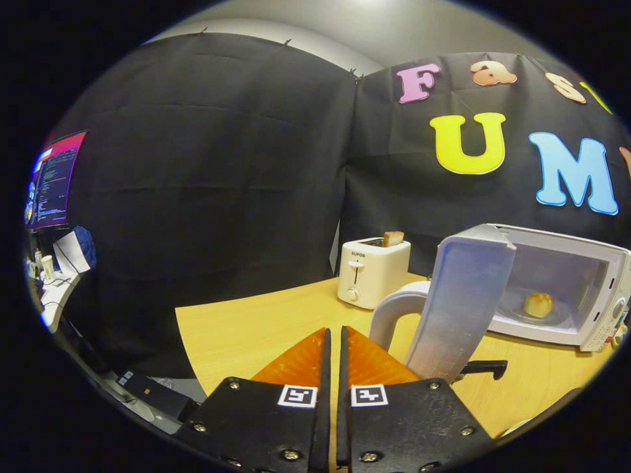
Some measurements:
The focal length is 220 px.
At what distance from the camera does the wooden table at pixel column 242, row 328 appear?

13.0 inches

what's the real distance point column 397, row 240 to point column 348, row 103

37.4 inches

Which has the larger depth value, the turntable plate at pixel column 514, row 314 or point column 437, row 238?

Point column 437, row 238

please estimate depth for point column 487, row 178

19.6 inches

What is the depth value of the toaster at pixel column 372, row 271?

16.2 inches

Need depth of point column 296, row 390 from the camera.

2.4 inches

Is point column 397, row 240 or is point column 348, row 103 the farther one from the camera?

Point column 348, row 103

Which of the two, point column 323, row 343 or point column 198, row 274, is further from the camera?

Point column 198, row 274

